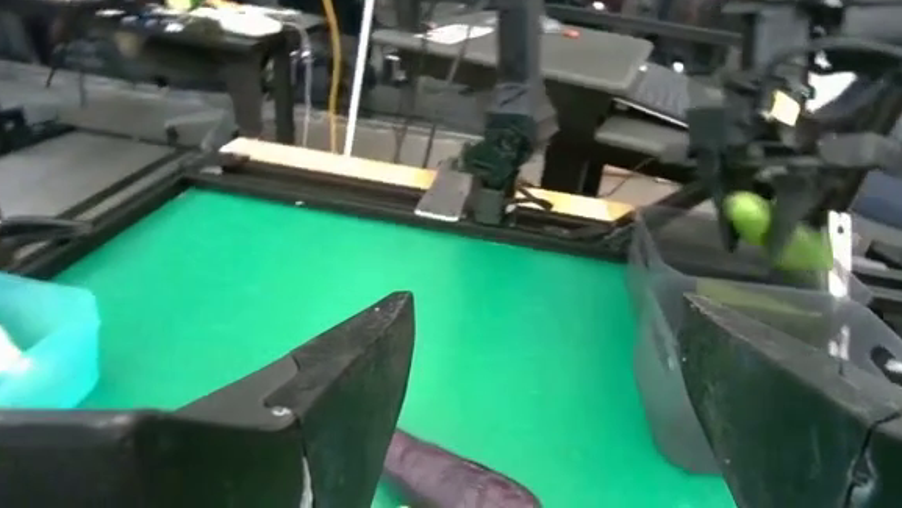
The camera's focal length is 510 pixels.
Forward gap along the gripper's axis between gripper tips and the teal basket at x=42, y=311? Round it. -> It's 20 centimetres.
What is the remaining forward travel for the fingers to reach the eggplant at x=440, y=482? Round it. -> 12 centimetres.
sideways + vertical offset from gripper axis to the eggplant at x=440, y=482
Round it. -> The in-plane displacement from the gripper axis to the eggplant at x=440, y=482 amounts to 4 centimetres to the left and 18 centimetres down.
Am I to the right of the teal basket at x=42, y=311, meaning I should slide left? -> yep
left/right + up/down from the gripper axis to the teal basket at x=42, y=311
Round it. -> In the tool frame, pointing the fingers straight at the teal basket at x=42, y=311 calls for a shift of 31 centimetres to the left and 11 centimetres down.
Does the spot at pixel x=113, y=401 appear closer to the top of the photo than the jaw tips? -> Nope.
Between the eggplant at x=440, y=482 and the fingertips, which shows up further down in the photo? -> In the photo, the eggplant at x=440, y=482 appears further down.
